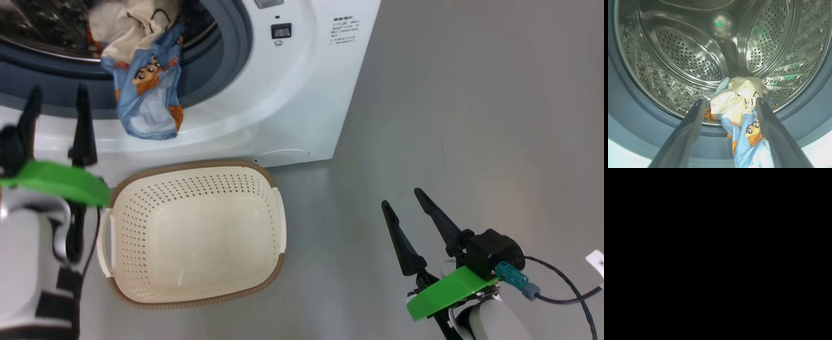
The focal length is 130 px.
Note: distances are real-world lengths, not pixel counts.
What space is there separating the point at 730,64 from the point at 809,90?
31.8 cm

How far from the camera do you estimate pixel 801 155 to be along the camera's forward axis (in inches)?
2.22

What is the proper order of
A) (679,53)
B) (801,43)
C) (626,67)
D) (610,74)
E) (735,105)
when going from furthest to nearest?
1. (679,53)
2. (801,43)
3. (735,105)
4. (626,67)
5. (610,74)

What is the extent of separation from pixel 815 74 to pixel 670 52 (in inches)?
17.90

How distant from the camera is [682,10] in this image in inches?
15.54

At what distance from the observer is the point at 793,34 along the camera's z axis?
0.423m

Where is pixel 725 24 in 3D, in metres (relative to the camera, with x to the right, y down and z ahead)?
(0.017, -0.198, 0.422)

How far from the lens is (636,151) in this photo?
17.0 centimetres

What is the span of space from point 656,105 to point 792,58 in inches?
16.63

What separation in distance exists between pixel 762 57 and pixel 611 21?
45.4cm

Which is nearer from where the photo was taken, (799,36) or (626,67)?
(626,67)

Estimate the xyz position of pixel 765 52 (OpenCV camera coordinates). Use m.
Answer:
(0.178, -0.124, 0.486)

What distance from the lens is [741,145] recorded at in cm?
20.2

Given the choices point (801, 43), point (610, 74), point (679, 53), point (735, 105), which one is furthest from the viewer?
point (679, 53)

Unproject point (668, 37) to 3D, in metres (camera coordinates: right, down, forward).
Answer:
(-0.174, -0.158, 0.449)

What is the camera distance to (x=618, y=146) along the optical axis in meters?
0.161

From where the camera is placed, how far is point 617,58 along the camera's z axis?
0.172 meters

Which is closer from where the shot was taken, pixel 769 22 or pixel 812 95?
pixel 812 95

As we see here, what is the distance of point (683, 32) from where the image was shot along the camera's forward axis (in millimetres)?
443

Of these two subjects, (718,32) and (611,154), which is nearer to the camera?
(611,154)

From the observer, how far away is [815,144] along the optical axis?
0.200 metres

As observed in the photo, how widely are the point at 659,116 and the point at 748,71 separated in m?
0.380

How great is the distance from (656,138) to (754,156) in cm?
14.0
